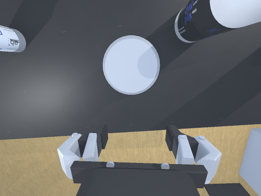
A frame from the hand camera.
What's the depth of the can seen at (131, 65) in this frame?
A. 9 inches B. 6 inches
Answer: B
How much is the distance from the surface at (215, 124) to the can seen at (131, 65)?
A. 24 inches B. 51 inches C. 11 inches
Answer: C
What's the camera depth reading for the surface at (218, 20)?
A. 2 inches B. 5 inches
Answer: B
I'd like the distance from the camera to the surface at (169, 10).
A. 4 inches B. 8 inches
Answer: B
